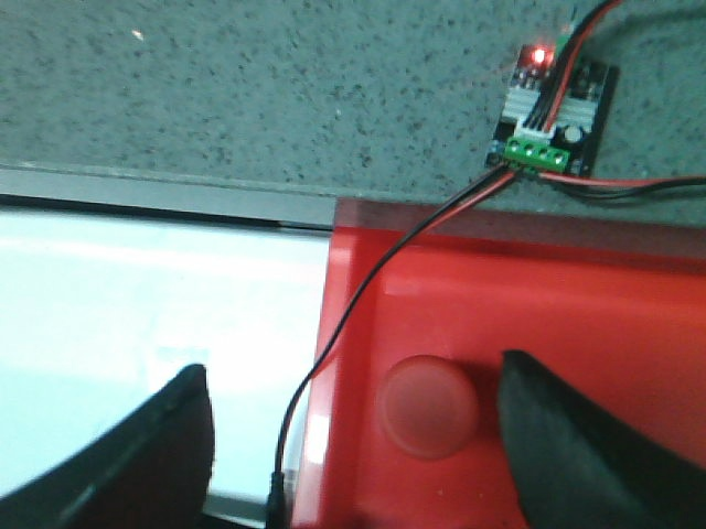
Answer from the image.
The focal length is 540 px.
Fingertips to the red tray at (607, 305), what's the distance?
Answer: 19 cm
